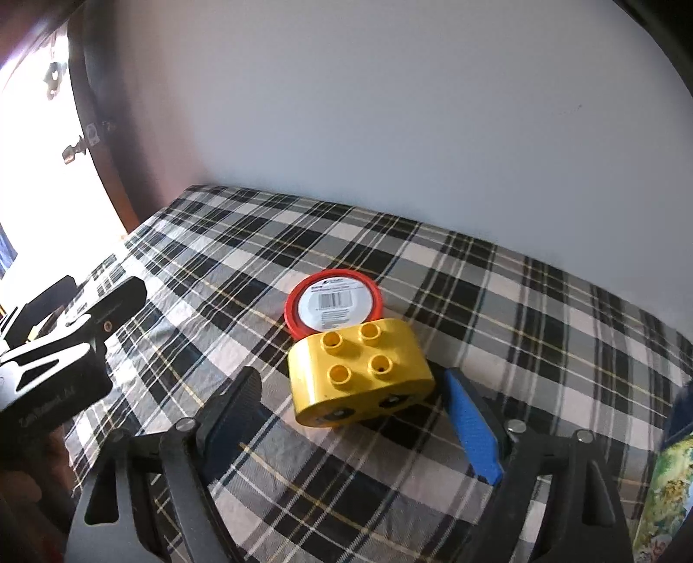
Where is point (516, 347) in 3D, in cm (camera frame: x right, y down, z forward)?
(9.7, 2.8, 12.9)

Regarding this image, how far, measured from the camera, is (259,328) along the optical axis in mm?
157

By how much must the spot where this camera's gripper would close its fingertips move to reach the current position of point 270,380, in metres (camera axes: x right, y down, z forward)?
(-0.042, 0.007, 0.003)

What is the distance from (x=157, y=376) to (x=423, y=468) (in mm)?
161

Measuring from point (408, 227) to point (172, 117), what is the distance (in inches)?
18.71

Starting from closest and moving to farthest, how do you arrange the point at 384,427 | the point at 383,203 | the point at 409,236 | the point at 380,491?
the point at 380,491 < the point at 384,427 < the point at 409,236 < the point at 383,203

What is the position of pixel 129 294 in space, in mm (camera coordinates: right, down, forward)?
(-98, -2, 91)

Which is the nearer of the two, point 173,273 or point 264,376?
point 264,376

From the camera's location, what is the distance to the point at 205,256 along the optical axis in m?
0.22

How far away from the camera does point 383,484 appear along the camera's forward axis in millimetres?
92

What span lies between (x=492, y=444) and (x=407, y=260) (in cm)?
14.4

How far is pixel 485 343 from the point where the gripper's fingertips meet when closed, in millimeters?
77

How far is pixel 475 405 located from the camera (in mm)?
79

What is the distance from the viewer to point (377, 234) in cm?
21.2

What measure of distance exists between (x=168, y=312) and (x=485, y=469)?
215mm

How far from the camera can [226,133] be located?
11.83 inches

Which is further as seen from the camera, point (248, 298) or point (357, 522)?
point (248, 298)

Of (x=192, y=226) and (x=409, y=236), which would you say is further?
(x=192, y=226)

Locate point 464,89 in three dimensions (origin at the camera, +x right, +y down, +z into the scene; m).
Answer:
(0.088, -0.156, 0.141)

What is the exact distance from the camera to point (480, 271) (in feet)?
0.57

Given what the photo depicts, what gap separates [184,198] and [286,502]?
415 mm

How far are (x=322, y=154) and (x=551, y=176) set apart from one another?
224 mm

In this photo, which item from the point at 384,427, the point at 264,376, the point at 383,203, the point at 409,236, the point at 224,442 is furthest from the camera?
the point at 383,203

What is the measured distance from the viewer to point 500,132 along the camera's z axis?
0.15 meters

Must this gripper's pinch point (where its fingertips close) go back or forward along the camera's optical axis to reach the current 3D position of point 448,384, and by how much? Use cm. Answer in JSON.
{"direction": "back", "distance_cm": 2.8}

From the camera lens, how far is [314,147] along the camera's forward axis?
10.00 inches

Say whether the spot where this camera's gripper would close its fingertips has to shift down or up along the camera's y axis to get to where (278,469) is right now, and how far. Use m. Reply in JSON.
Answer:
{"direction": "down", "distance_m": 0.040}
